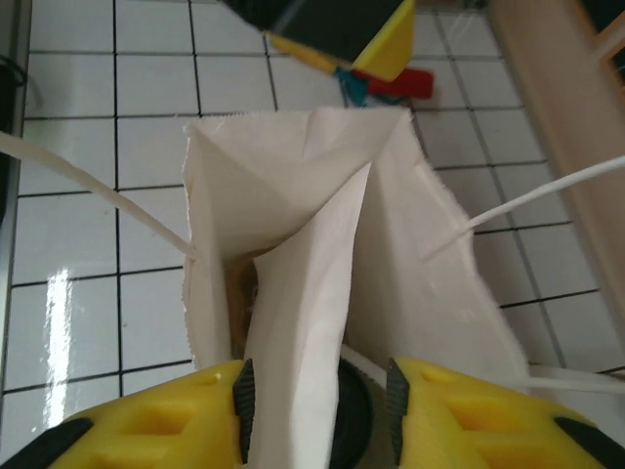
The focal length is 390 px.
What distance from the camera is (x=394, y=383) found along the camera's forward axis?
3.50 inches

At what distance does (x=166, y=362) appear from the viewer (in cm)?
38.6

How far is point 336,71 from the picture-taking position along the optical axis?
549mm

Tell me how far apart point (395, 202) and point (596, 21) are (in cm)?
53.0

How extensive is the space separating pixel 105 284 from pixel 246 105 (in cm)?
28.3

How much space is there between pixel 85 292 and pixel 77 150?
0.170 m

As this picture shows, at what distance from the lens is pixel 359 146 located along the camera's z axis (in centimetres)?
22.4

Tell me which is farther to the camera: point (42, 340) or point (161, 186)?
point (161, 186)

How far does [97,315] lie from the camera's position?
388 millimetres

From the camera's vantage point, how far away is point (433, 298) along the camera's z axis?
22.9 cm

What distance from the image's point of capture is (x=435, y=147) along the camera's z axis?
551 mm

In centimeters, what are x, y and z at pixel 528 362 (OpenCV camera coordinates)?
(26.2, 15.0, 46.3)

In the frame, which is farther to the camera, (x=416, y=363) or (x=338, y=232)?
(x=338, y=232)

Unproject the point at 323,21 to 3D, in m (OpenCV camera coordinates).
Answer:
(0.005, -0.085, 0.151)

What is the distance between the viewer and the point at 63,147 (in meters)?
0.442

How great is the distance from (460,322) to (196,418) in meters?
0.178

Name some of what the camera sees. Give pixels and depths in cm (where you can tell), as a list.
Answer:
- takeout coffee (354,420)
- bag (294,194): 26.1 cm
